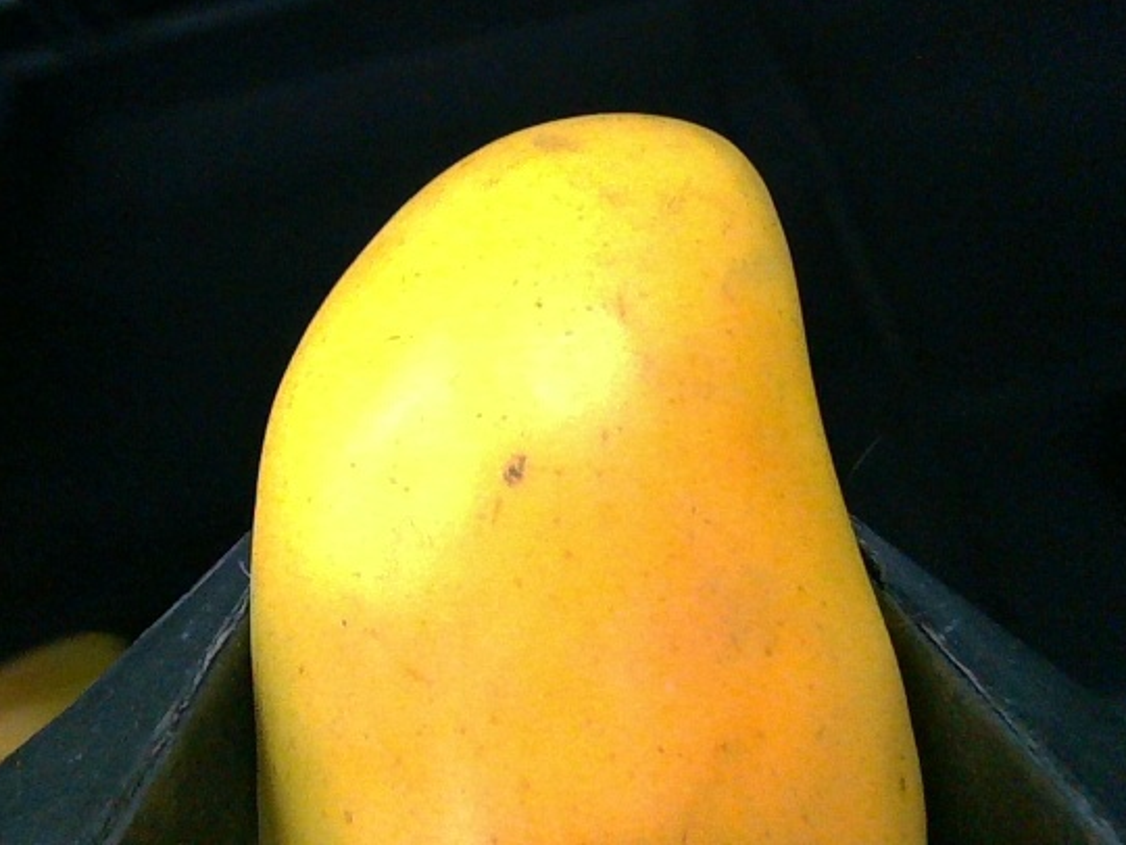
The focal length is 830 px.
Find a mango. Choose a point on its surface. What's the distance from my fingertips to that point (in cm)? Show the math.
Where the fingertips would meet: pixel (564, 540), depth ≈ 10.0 cm
Mango: pixel (566, 606), depth ≈ 6.4 cm
Forward = object depth − fingertip depth = 6.4 − 10.0 = -3.6 cm
Right of the fingertips ≈ -0.3 cm
Down from the fingertips ≈ -0.3 cm
Distance = √(forward² + right² + down²) = √((-3.6)² + (-0.3)² + (-0.3)²) = 3.6 cm
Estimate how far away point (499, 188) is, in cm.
8.0
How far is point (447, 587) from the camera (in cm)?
6.6
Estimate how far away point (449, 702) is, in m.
0.06
